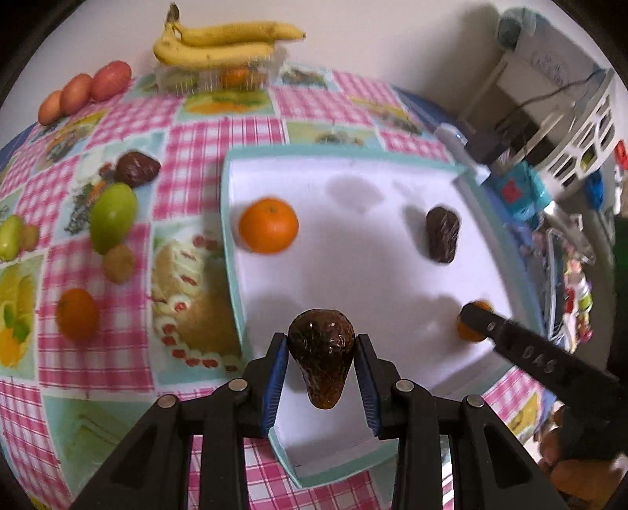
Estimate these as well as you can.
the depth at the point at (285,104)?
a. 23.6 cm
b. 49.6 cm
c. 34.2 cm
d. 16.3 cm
a
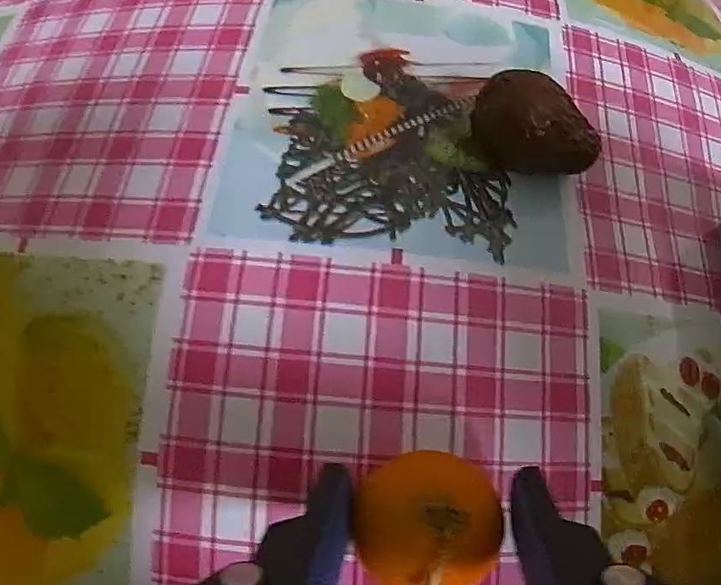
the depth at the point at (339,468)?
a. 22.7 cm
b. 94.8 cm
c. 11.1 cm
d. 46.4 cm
c
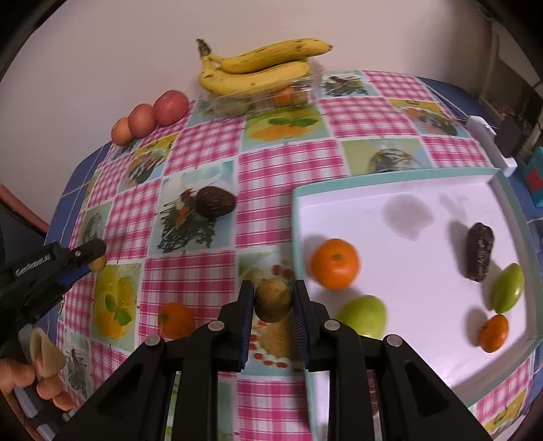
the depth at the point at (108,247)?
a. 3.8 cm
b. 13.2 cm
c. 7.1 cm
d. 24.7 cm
d
